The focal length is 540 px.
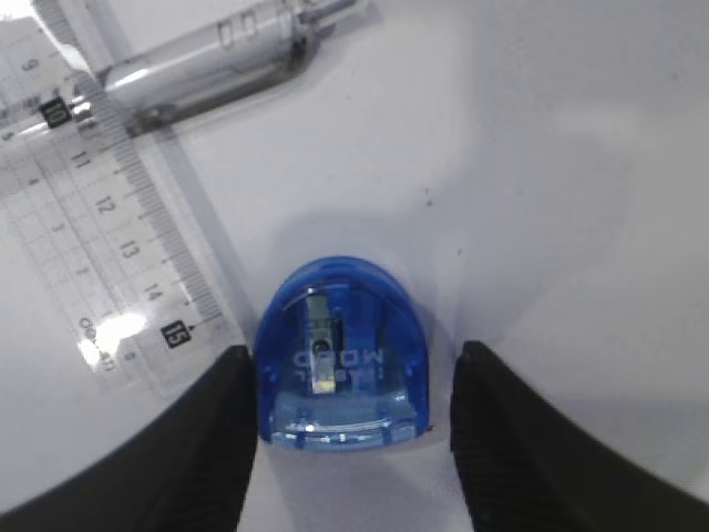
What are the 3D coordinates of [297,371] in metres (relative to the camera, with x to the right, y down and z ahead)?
(-0.012, 0.025, 0.109)

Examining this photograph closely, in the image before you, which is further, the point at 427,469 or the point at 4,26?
the point at 427,469

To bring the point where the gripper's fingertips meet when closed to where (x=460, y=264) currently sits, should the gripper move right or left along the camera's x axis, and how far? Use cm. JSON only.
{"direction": "right", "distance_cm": 2.5}

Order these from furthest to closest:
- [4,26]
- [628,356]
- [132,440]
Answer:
[628,356], [4,26], [132,440]

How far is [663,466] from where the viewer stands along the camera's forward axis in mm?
133

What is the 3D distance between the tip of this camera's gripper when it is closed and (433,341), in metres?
0.020

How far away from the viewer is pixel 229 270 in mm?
124

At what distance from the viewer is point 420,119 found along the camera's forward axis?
0.121 metres

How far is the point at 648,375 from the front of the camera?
5.11 inches

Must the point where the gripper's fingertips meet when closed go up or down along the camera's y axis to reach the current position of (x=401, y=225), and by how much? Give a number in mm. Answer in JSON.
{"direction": "up", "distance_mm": 30}

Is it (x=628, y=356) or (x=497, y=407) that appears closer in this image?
(x=497, y=407)

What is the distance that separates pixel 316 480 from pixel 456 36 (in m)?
0.107

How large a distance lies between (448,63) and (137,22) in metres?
0.067

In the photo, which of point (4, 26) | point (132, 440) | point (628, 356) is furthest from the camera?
point (628, 356)

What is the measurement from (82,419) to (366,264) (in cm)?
7.6

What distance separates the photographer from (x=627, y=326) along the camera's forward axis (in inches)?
5.04

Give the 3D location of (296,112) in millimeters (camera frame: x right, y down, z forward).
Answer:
(-13, -29, 120)

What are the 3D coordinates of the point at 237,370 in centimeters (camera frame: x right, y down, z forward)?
(-2.2, 2.4, 10.2)

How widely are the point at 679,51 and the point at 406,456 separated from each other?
0.111 meters

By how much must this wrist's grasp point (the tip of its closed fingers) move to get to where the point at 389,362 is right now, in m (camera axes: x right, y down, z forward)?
(0.008, -0.002, -0.011)

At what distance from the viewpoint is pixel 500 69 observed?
120mm

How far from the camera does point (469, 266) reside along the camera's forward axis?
0.410ft

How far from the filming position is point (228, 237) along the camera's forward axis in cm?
12.3

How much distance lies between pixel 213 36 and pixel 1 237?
65mm

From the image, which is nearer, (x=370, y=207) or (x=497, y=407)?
(x=497, y=407)

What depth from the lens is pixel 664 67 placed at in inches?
4.75

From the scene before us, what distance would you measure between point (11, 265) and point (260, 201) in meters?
0.057
